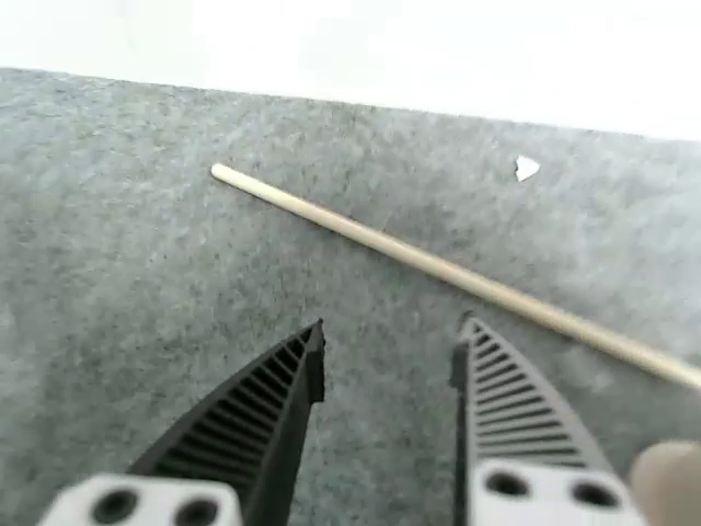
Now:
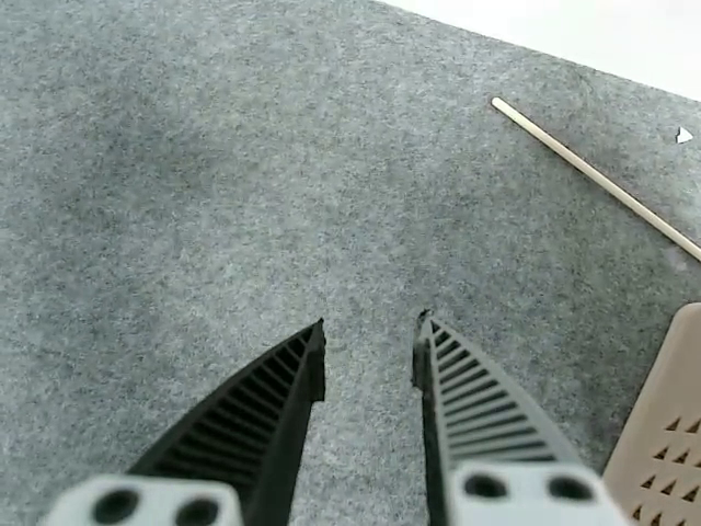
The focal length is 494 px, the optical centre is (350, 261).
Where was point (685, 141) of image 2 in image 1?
[530, 177]
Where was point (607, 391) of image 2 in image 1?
out of view
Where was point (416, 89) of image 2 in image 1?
[78, 175]
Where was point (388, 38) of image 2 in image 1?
[35, 112]
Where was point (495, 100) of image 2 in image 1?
[216, 168]
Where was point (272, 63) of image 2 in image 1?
out of view
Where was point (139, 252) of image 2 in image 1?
out of view
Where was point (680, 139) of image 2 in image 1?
[522, 175]
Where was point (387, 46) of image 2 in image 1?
[31, 123]
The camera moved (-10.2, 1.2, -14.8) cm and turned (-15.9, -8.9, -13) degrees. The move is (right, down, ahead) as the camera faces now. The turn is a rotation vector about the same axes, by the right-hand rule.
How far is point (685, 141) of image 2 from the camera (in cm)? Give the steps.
In image 1: (530, 177)
Lens distortion: small
With the camera's turn undone = (530, 177) rotated by (15.9, 8.9, 13) degrees = (677, 74)
Disparity in y = 74 − 141 = -67 px
Pixels from centre = 74 − 261 = -187 px
Depth = (focal length × move down − pixels from centre × move ahead) / disparity = (494 × 1.2 − (-187) × (-14.8)) / (-67) = (592.8 − 2767.6) / (-67) = -2174.8 / (-67) = 32.5 cm
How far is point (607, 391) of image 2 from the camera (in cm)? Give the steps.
In image 1: out of view, so can't triangulate
Depth by eye ≈ 27.4 cm
